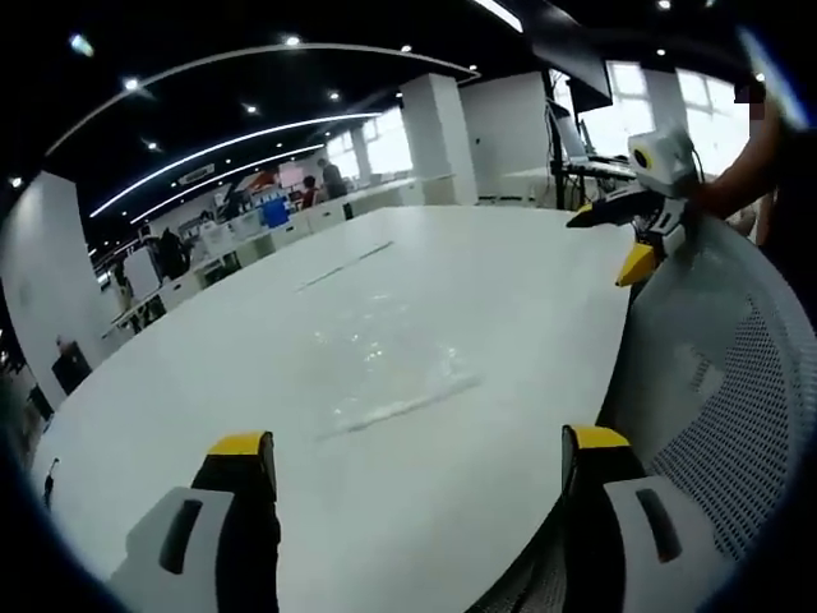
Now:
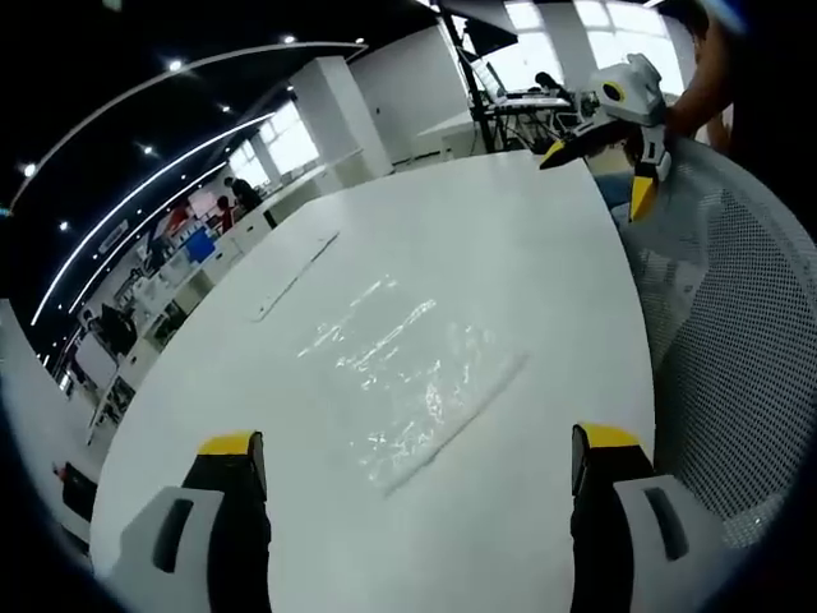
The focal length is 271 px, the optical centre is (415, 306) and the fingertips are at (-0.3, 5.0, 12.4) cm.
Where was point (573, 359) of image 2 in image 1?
[519, 394]
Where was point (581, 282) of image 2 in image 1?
[563, 335]
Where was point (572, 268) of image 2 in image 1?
[562, 322]
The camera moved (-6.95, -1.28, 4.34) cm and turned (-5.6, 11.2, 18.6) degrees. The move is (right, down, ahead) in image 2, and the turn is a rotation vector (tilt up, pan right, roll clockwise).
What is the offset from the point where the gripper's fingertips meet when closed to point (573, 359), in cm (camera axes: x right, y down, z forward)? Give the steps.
Match in image 1: (519, 394)
Lens distortion: too large to triangulate
Depth ≈ 20.2 cm
Right of the camera ≈ 13.7 cm
Down from the camera ≈ 4.6 cm
Offset = (right, down, depth) - fingertips = (13.7, 4.6, 20.2) - (-0.3, 5.0, 12.4) = (14.0, -0.4, 7.8) cm
Is that point where the fingertips would close? no
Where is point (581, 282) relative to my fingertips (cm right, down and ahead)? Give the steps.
Match in image 1: (563, 335)
Lens distortion: too large to triangulate
Depth ≈ 25.8 cm
Right of the camera ≈ 18.4 cm
Down from the camera ≈ -2.6 cm
Offset = (right, down, depth) - fingertips = (18.4, -2.6, 25.8) - (-0.3, 5.0, 12.4) = (18.7, -7.6, 13.4) cm
Is that point where the fingertips would close? no
